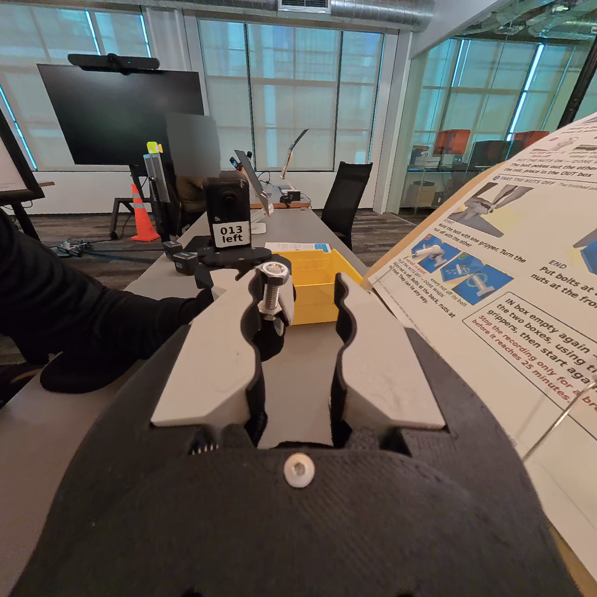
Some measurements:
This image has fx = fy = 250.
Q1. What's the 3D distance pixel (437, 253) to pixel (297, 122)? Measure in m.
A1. 5.31 m

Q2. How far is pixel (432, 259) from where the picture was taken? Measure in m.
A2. 0.28 m

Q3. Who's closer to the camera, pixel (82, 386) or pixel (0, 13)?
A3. pixel (82, 386)

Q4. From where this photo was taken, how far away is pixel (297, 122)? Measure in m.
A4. 4.55 m

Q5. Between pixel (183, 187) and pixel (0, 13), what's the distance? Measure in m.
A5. 4.57 m

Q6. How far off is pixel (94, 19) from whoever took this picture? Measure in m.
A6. 3.59 m

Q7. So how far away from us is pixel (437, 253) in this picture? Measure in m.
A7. 0.28 m

